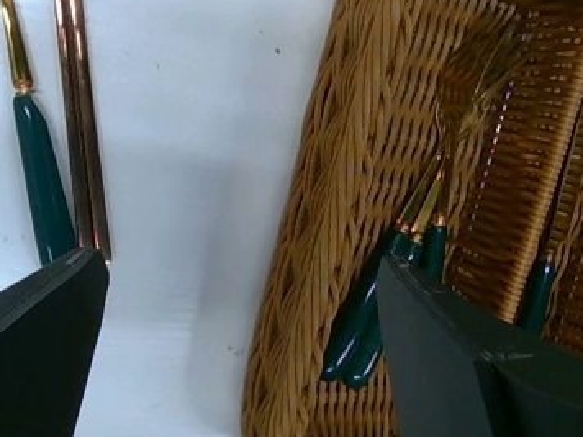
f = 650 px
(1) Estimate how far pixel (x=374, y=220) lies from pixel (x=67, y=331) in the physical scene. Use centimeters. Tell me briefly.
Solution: Taking depth into account, pixel (x=67, y=331) and pixel (x=374, y=220) are 21.4 centimeters apart.
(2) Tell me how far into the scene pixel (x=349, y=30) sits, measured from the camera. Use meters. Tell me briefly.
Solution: In this image, the depth of pixel (x=349, y=30) is roughly 0.274 meters.
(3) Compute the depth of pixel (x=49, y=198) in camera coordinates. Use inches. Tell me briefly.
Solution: The z-distance from the camera to pixel (x=49, y=198) is 10.0 inches.
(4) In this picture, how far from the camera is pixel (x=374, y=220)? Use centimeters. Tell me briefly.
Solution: The depth of pixel (x=374, y=220) is 32.1 centimeters.
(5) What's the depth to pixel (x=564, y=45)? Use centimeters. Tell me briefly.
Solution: Along the camera's viewing axis, pixel (x=564, y=45) is 29.3 centimeters out.
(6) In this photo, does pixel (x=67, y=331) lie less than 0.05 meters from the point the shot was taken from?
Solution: No
